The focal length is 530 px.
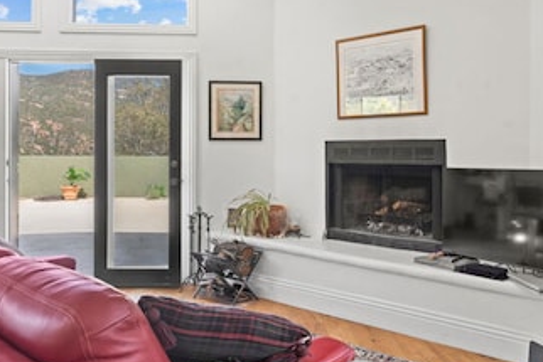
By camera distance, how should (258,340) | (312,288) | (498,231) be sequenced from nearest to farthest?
(258,340) → (498,231) → (312,288)

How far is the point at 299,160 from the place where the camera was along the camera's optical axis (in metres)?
4.39

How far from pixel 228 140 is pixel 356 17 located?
1.48 metres

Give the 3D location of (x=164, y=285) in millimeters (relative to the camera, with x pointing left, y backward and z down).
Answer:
(894, -4611, 873)

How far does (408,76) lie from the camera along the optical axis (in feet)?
12.2

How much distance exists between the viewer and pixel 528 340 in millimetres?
2885

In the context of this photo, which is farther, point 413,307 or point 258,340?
point 413,307

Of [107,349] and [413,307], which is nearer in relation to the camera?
[107,349]

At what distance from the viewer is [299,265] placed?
399 cm

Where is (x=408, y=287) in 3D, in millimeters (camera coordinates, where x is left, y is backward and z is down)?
(-869, -3349, 663)

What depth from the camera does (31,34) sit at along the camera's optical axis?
4.57 m

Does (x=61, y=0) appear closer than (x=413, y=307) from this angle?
No

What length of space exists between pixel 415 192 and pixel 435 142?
406 millimetres

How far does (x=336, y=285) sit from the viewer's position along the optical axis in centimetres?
377

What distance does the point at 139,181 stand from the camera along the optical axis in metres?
4.60

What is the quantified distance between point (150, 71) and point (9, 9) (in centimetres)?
135

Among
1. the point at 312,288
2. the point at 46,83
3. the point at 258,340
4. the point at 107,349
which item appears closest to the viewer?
the point at 107,349

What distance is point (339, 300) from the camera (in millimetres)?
3741

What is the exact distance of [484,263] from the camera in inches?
126

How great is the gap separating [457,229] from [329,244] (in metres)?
1.01

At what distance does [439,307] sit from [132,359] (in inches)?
97.7

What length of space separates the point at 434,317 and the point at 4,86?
3.88m

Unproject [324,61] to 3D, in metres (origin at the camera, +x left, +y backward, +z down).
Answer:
(-0.43, -4.18, -0.96)
